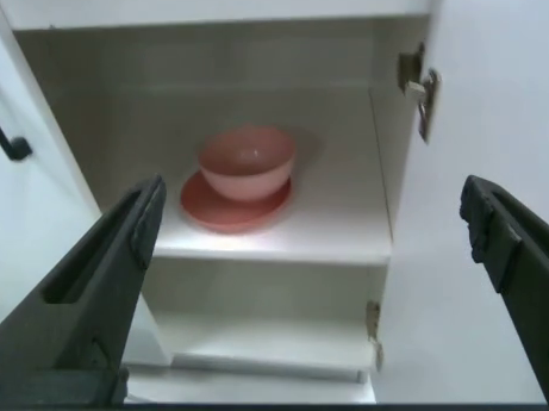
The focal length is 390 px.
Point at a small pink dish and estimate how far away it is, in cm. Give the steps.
Pixel: (228, 216)
Edge pixels: (182, 199), (280, 208)
Size in pixels = sqrt((280 - 182)^2 + (208 - 199)^2) = 98 px
Real size ≈ 14.3 cm
Depth = focal length * real size / size in pixels = 390 * 14.3 / 98 = 56.9 cm
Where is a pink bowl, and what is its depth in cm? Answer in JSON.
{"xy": [247, 159], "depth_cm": 59.5}
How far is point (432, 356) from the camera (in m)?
0.341
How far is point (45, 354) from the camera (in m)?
0.065
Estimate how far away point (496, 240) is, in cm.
10.4
